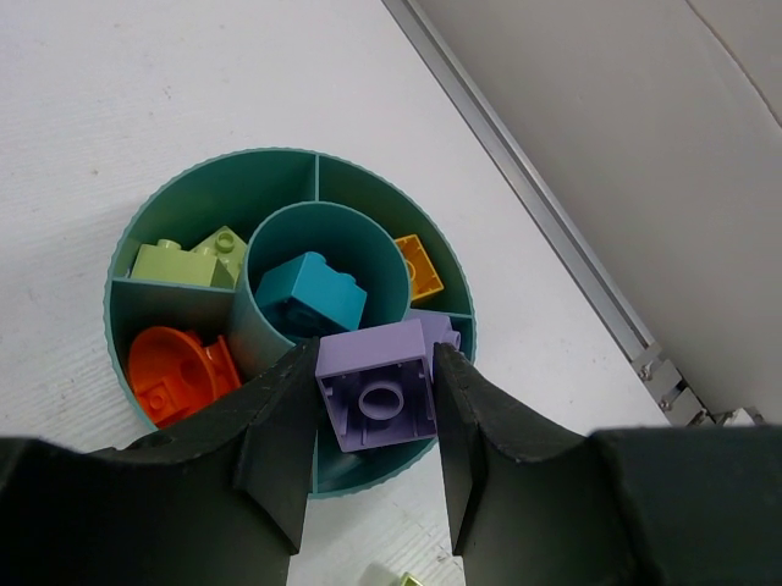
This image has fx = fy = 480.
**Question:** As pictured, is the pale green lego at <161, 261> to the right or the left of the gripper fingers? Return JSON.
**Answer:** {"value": "left"}

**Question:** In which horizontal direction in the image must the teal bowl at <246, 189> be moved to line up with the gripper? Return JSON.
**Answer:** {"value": "right"}

